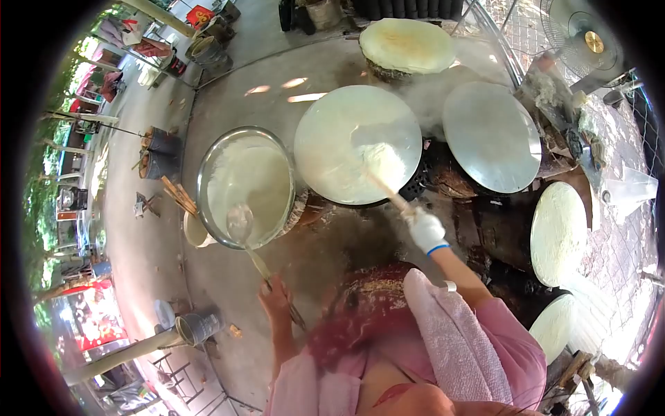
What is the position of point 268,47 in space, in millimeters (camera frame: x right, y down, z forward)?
(-778, -1692, 1441)

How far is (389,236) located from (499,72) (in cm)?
181.8

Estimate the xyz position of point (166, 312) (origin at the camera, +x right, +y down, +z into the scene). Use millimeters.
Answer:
(-1771, 882, 1357)

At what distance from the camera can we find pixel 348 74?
1.430 meters

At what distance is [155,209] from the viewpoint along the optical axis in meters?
1.626

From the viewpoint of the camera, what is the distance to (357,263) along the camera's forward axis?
134.2 cm

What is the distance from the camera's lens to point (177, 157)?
1.535 metres

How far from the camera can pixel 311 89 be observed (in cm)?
143.0

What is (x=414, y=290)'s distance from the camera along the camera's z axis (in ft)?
1.103

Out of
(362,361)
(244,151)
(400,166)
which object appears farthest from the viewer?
(244,151)

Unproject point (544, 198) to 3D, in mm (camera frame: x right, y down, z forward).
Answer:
(667, -78, 490)

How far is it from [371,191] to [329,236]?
83.8 cm

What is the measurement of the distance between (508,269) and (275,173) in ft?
3.738

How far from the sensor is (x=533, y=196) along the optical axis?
54.3 cm

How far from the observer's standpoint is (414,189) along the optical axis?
0.802m

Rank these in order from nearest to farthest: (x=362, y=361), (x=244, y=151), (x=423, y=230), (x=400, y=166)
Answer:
(x=362, y=361)
(x=423, y=230)
(x=400, y=166)
(x=244, y=151)

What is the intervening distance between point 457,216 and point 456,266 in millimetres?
956

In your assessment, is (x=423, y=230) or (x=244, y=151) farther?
(x=244, y=151)

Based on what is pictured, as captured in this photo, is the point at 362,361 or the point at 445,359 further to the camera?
the point at 362,361

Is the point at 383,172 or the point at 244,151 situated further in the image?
the point at 244,151

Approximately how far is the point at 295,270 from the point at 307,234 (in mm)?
272

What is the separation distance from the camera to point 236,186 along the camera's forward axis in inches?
35.16

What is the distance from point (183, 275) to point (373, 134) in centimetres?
224.4
